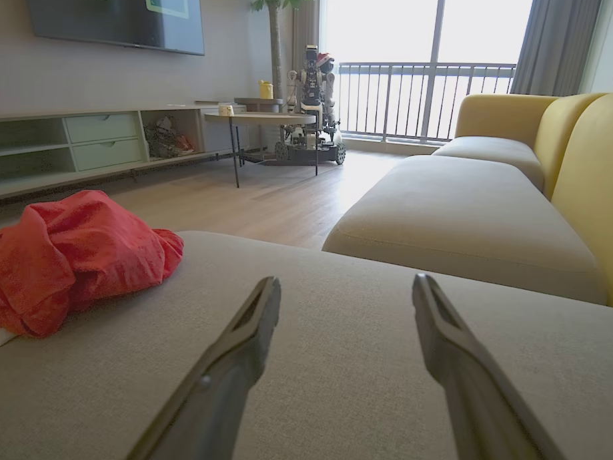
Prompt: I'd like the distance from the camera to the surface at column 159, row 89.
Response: 8.9 ft

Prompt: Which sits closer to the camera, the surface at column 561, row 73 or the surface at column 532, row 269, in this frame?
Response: the surface at column 532, row 269

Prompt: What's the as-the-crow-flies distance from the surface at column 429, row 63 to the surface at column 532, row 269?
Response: 12.1 ft

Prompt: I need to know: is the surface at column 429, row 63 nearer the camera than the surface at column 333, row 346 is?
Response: no

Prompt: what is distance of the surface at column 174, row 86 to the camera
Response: 9.2 ft

